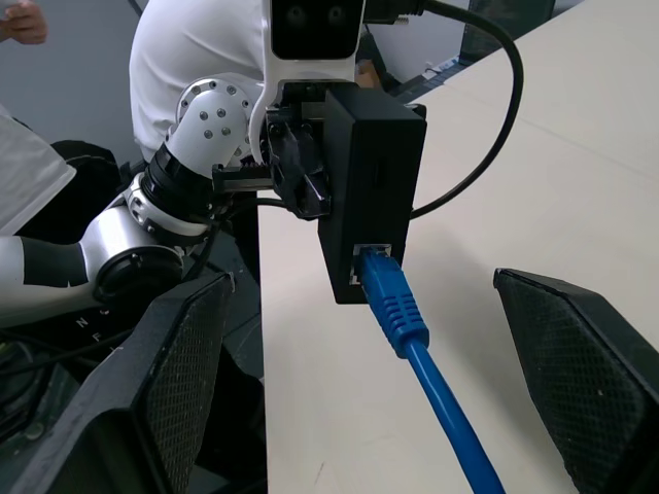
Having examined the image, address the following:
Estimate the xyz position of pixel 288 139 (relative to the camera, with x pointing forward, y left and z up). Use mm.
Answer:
(155, 14, 41)

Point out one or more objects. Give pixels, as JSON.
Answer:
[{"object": "blue Ethernet cable", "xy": [412, 340]}]

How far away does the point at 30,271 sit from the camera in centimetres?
26.9

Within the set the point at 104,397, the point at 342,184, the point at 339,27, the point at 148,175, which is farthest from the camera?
the point at 148,175

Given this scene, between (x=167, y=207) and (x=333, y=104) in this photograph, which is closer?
(x=333, y=104)

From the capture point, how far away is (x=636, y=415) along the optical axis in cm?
5.8

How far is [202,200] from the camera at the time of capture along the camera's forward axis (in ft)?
0.913

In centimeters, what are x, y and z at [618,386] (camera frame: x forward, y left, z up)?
(6.1, -4.4, -2.1)

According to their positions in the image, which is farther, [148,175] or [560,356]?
[148,175]

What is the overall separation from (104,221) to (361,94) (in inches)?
9.37

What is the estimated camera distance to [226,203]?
0.286m

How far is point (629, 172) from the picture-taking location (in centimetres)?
34.3

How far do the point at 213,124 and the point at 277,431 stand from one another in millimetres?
233

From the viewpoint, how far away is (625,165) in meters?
0.351

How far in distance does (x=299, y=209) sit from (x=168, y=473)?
98mm

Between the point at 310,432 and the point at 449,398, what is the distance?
250mm

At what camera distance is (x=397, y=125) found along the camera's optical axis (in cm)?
10.9

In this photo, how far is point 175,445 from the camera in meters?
0.065
